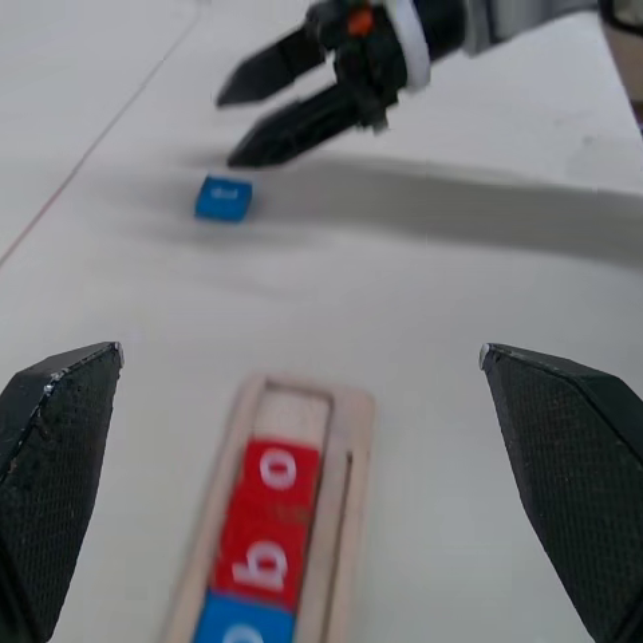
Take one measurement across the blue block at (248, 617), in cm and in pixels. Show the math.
Actual span ≈ 3.0 cm
Edge pixels: (201, 617), (292, 617)
Span in the image = 292 − 201 = 91 px
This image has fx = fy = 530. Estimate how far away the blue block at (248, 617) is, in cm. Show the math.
Distance from the camera = focal length × actual span / span in the image = 530 × 3.0 / 91 = 17.5 cm
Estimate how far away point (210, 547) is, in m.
0.188
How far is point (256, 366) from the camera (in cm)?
24.1
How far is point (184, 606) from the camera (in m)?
0.176
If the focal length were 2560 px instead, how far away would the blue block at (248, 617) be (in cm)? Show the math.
Distance from the camera = focal length × actual span / span in the image = 2560 × 3.0 / 91 = 84.4 cm
